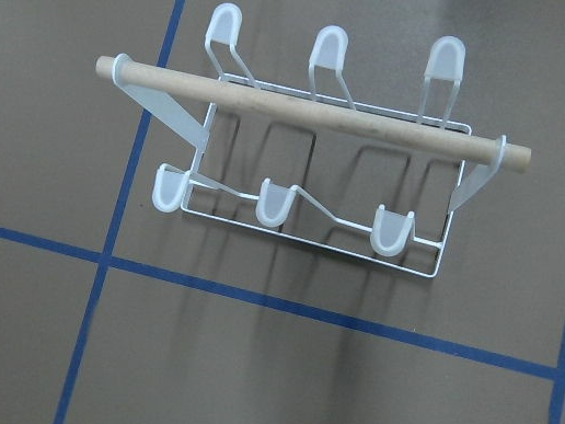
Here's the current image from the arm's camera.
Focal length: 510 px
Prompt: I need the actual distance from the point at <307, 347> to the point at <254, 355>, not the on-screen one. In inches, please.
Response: Somewhere around 1.8 inches.

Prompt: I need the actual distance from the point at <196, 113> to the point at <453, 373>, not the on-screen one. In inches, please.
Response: Somewhere around 12.5 inches.

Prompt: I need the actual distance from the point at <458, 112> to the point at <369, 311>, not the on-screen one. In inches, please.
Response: Somewhere around 7.4 inches.

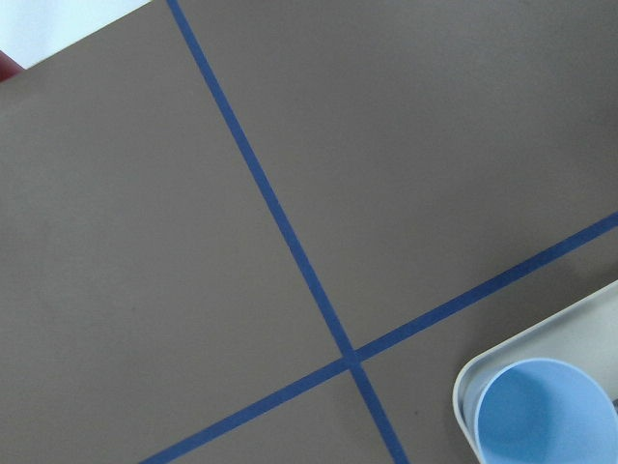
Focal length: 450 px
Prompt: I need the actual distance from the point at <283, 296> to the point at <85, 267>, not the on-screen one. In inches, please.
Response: Somewhere around 7.0 inches.

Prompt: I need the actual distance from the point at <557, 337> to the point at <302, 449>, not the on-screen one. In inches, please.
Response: Somewhere around 8.1 inches.

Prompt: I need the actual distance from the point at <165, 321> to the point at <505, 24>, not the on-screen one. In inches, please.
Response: Somewhere around 15.3 inches.

